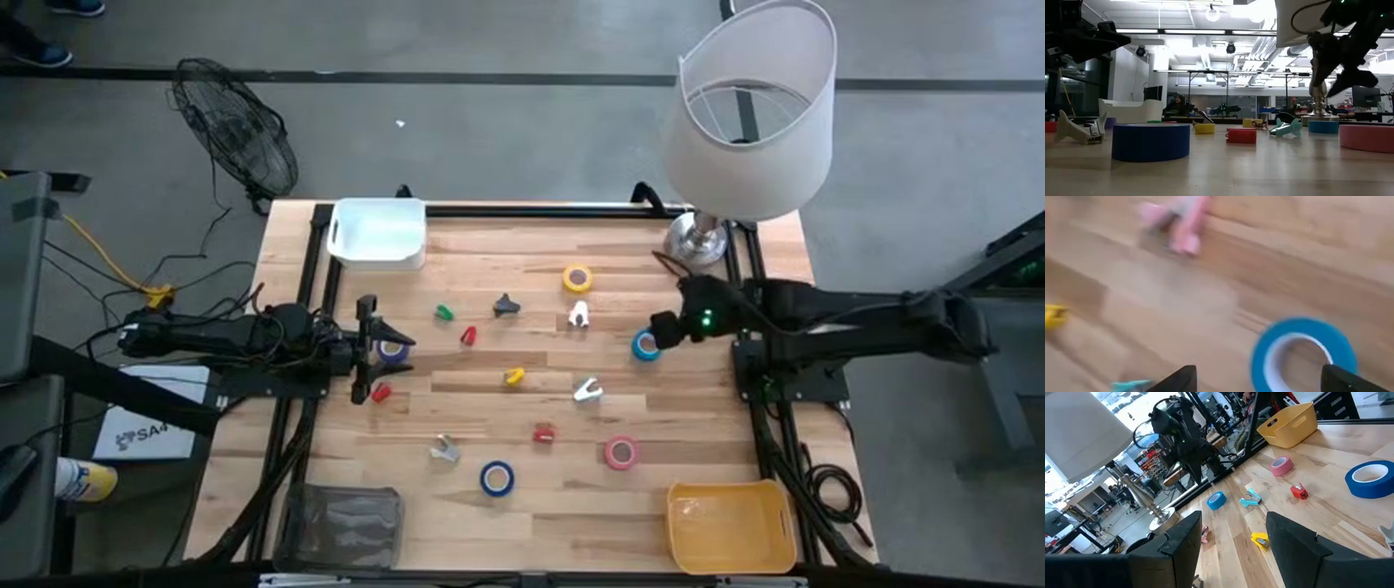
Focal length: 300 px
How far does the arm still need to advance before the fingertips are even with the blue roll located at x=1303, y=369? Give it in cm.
7.5 cm

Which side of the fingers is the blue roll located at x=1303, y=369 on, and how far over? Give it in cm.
3.4 cm right

